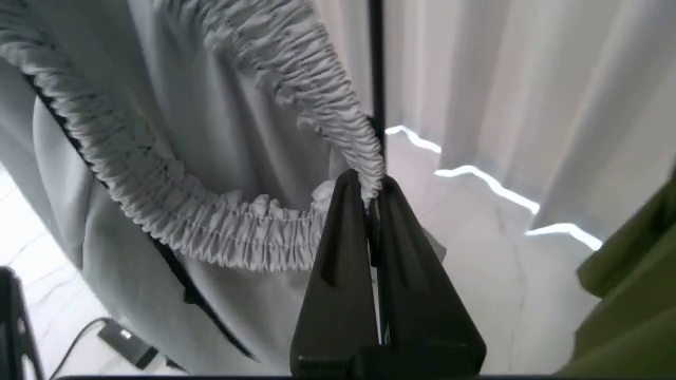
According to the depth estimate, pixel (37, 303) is one hundred nineteen centimetres from the camera.
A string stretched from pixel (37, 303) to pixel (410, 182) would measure one hundred forty-five centimetres.
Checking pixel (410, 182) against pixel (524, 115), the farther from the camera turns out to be pixel (410, 182).
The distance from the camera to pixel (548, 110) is one hundred centimetres.
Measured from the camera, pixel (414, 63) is one hundred thirty-one centimetres away.
